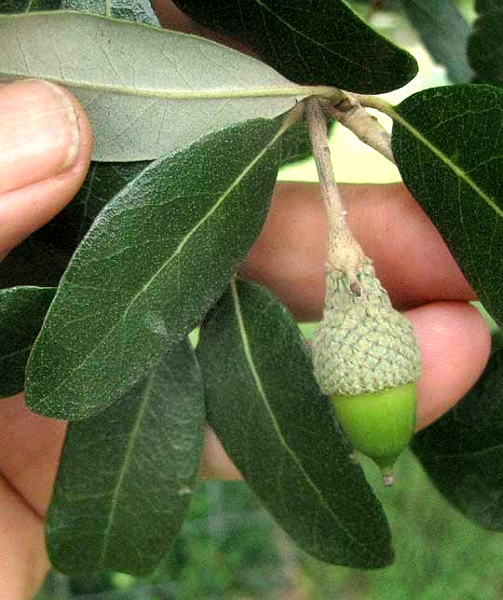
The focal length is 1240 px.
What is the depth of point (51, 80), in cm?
15.6
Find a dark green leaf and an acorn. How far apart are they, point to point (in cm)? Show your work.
Dark green leaf: pixel (153, 268), depth ~ 15.0 cm
Acorn: pixel (367, 365), depth ~ 15.8 cm
Offset across the image ~ 2.9 cm
Depth offset = 15.8 - 15.0 = 0.8 cm
Straight-line distance = sqrt(offset across the image**2 + depth offset**2) = sqrt(2.9**2 + 0.8**2) = 3.0 cm
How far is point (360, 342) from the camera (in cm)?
15.9
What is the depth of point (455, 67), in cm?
23.2
